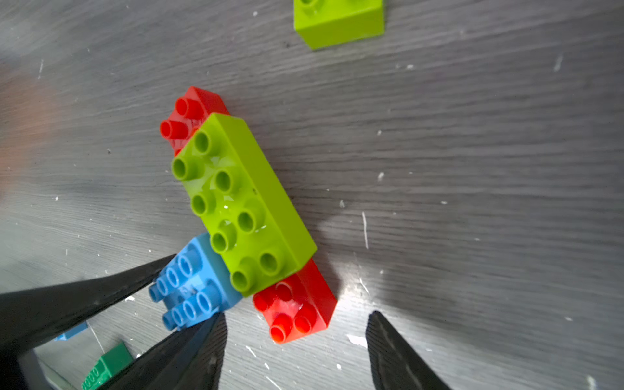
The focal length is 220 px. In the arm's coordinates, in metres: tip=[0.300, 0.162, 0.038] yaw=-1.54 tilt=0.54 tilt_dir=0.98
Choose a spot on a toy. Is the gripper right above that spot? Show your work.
Toy: pixel (261, 239)
Where the gripper would land: (305, 315)
Gap right in the image ≈ -0.013 m
Gap up in the image ≈ 0.036 m
Image right, in the arm's axes = (cos(yaw), sin(yaw)) = (cos(-1.54), sin(-1.54)) = (0.031, -1.000)
Image up, in the arm's axes = (-sin(yaw), cos(yaw)) = (1.000, 0.031)
Move = gap right × image right + gap up × image up = -0.013 × (0.031, -1.000) + 0.036 × (1.000, 0.031) = (0.036, 0.014) m
Goal = tip + move = (0.300, 0.162) + (0.036, 0.014) = (0.336, 0.176) m
Length of the move = √(0.036² + 0.014²) = 0.039 m
Lined up (within 0.02 m)? 0.039 ≥ 0.02, so no
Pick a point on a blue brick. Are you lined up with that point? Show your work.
Blue brick: pixel (193, 283)
Where the gripper would land: (305, 315)
Gap right in the image ≈ -0.051 m
Gap up in the image ≈ 0.011 m
Image right, in the arm's axes = (cos(yaw), sin(yaw)) = (cos(-1.54), sin(-1.54)) = (0.031, -1.000)
Image up, in the arm's axes = (-sin(yaw), cos(yaw)) = (1.000, 0.031)
Move = gap right × image right + gap up × image up = -0.051 × (0.031, -1.000) + 0.011 × (1.000, 0.031) = (0.009, 0.051) m
Goal = tip + move = (0.300, 0.162) + (0.009, 0.051) = (0.309, 0.213) m
Length of the move = √(0.009² + 0.051²) = 0.052 m
Lined up (within 0.02 m)? 0.052 ≥ 0.02, so no
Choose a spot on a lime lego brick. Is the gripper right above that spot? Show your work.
Lime lego brick: pixel (330, 22)
Where the gripper would land: (305, 315)
Gap right in the image ≈ 0.007 m
Gap up in the image ≈ 0.112 m
Image right, in the arm's axes = (cos(yaw), sin(yaw)) = (cos(-1.54), sin(-1.54)) = (0.031, -1.000)
Image up, in the arm's axes = (-sin(yaw), cos(yaw)) = (1.000, 0.031)
Move = gap right × image right + gap up × image up = 0.007 × (0.031, -1.000) + 0.112 × (1.000, 0.031) = (0.112, -0.004) m
Goal = tip + move = (0.300, 0.162) + (0.112, -0.004) = (0.412, 0.158) m
Length of the move = √(0.112² + (-0.004)²) = 0.112 m
Lined up (within 0.02 m)? 0.112 ≥ 0.02, so no
